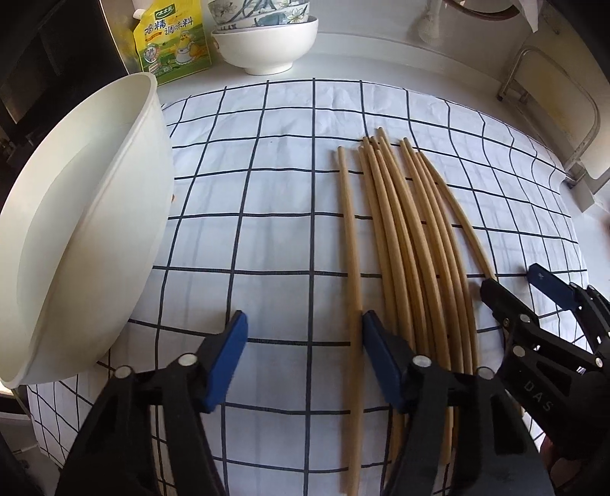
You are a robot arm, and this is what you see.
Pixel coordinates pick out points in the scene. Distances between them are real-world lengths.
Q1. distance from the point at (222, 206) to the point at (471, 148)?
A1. 24.8 centimetres

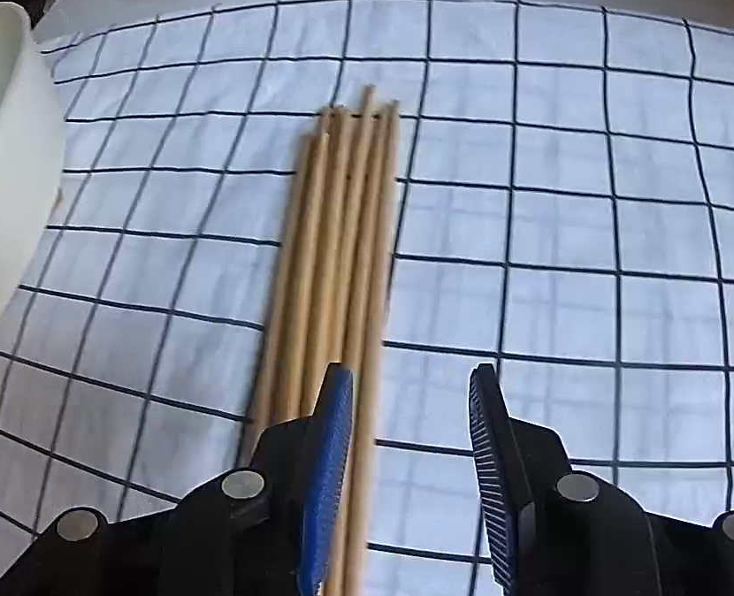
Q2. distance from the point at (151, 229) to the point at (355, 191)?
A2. 10.6 centimetres

